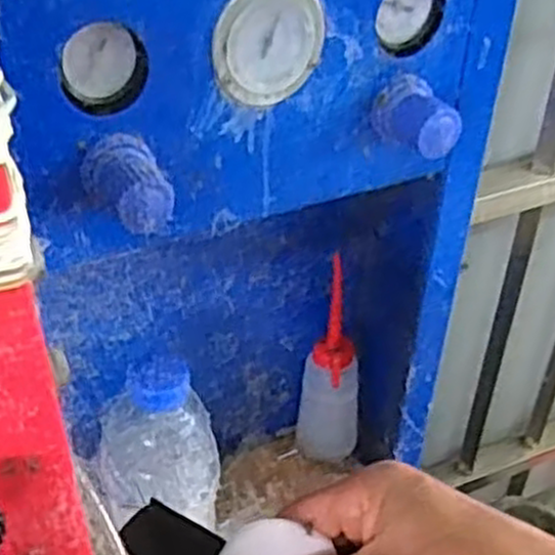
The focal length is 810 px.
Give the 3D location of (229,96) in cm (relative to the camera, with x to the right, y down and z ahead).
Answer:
(-2.4, -8.6, 40.8)

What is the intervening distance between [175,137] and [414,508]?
209mm

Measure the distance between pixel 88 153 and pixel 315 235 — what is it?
0.27 meters

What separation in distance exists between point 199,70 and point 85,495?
21.2 centimetres

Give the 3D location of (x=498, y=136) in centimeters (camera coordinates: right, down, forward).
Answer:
(19.4, -12.2, 75.8)

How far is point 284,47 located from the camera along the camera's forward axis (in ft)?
1.34

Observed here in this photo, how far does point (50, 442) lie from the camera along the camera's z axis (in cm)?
21.0

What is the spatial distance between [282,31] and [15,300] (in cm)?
25.8

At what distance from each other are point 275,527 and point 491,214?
0.49 meters

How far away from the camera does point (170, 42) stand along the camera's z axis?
1.248 ft

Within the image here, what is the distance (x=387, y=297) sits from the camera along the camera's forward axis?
0.67 metres

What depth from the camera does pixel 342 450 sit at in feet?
2.27

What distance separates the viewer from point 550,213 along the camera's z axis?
2.821 ft

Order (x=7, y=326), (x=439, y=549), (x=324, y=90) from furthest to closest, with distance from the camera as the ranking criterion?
(x=324, y=90)
(x=439, y=549)
(x=7, y=326)

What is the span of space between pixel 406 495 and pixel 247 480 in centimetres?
36.7

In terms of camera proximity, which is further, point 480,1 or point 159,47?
point 480,1

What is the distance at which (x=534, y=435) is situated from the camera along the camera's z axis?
0.99 meters

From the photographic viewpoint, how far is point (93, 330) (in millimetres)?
578

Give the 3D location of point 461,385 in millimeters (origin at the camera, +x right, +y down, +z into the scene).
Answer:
(201, 120, 900)

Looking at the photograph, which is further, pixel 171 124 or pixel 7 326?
pixel 171 124

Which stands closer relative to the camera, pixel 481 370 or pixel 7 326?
pixel 7 326

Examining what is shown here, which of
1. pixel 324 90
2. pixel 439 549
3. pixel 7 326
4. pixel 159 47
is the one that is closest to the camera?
pixel 7 326

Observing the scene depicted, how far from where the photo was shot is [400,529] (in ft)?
1.04
